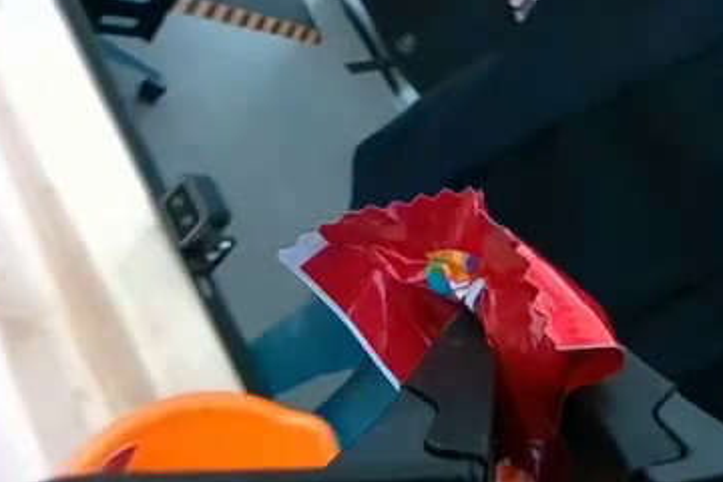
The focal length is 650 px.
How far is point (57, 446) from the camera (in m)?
0.397
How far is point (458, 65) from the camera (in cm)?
254.0
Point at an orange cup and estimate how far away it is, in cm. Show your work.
Position in the image: (203, 430)
Edges: (98, 434), (329, 429)
Apparent span = √((329 − 98)² + (434 − 429)²) = 231 px
Actual span ≈ 11.4 cm
Depth = focal length × actual span / apparent span = 650 × 11.4 / 231 = 32.1 cm
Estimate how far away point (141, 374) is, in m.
0.457
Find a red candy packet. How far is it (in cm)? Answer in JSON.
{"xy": [418, 258], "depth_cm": 11.3}
